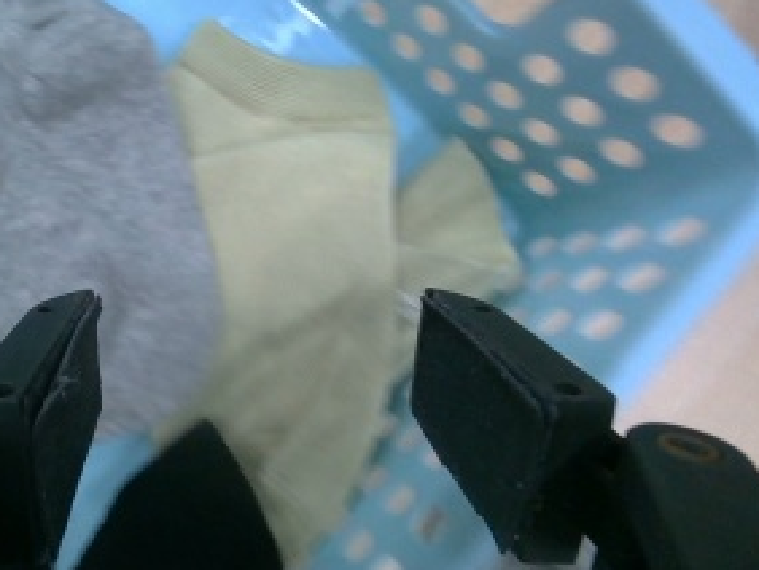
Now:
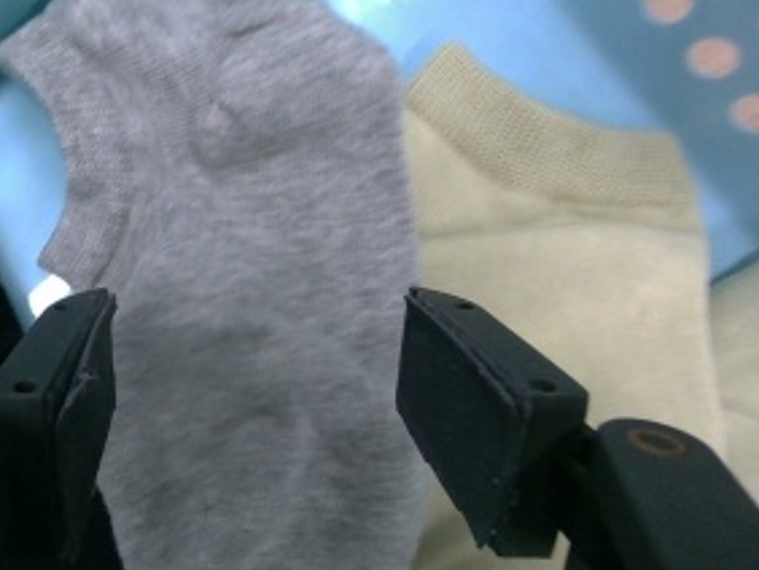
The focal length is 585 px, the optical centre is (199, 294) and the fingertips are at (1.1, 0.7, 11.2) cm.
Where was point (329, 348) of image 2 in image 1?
[133, 233]
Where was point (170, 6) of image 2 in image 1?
out of view
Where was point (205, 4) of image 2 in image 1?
[23, 9]
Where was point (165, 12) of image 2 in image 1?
out of view
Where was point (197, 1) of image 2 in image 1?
[18, 7]
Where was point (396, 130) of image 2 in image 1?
[160, 80]
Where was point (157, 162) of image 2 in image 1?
[0, 120]
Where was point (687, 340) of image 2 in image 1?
[378, 203]
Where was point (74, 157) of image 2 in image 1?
out of view
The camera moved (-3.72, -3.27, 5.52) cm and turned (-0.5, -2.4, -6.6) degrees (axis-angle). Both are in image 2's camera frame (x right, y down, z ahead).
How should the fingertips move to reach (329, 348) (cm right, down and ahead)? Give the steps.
In image 1: (133, 233)
Lens distortion: small
With the camera's turn undone = (133, 233) rotated by (0.5, 2.4, 6.6) degrees = (165, 222)
Parallax in x = 165 - 329 = -164 px
Pixels from centre = 165 - 199 = -34 px
Depth = (focal length · move right - pixels from centre · move ahead) / parallax = (585 · (-3.72) - (-34) · 5.52) / (-164) = (-2176.2 - (-187.68)) / (-164) = -1988.52 / (-164) = 12.1 cm
Right of the camera = (x - centre x) · depth / focal length = (329 - 199) · 12.1 / 585 = 2.7 cm
Down from the camera = (y - centre y) · depth / focal length = (348 - 294) · 12.1 / 585 = 1.1 cm
Offset = (right, down, depth) - fingertips = (2.7, 1.1, 12.1) - (1.1, 0.7, 11.2) = (1.6, 0.4, 0.9) cm
Between the fingers? maybe
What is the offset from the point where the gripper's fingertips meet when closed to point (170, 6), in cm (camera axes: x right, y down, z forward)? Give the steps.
In image 1: out of view, so can't triangulate
Depth by eye ≈ 11.8 cm
Right of the camera = (x - centre x) · depth / focal length = (170 - 199) · 11.8 / 585 = -0.6 cm
Down from the camera = (y - centre y) · depth / focal length = (6 - 294) · 11.8 / 585 = -5.8 cm
Offset = (right, down, depth) - fingertips = (-0.6, -5.8, 11.8) - (1.1, 0.7, 11.2) = (-1.7, -6.5, 0.6) cm
Between the fingers? no
